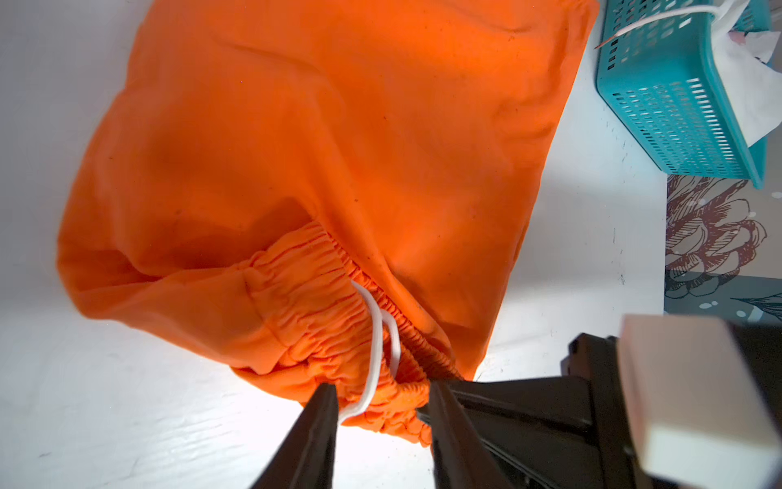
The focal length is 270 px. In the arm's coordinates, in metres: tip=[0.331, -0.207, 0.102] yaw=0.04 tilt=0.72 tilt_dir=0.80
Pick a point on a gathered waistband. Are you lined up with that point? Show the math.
Gathered waistband: at (321, 296)
Spot straight below the gripper: (340, 353)
Offset right in the picture ≈ -0.007 m
Offset up in the picture ≈ 0.026 m
Picture right, in the arm's axes = (cos(yaw), sin(yaw)) = (cos(0.04), sin(0.04)) = (0.999, 0.040)
Picture up, in the arm's axes = (-sin(yaw), cos(yaw)) = (-0.040, 0.999)
Move = offset right × picture right + offset up × picture up = -0.007 × (0.999, 0.040) + 0.026 × (-0.040, 0.999) = (-0.008, 0.026) m
Target = tip + move = (0.331, -0.207) + (-0.008, 0.026) = (0.323, -0.181) m
Length of the move = √((-0.008)² + 0.026²) = 0.027 m
Lined up (within 0.02 m)? 0.027 ≥ 0.02, so no
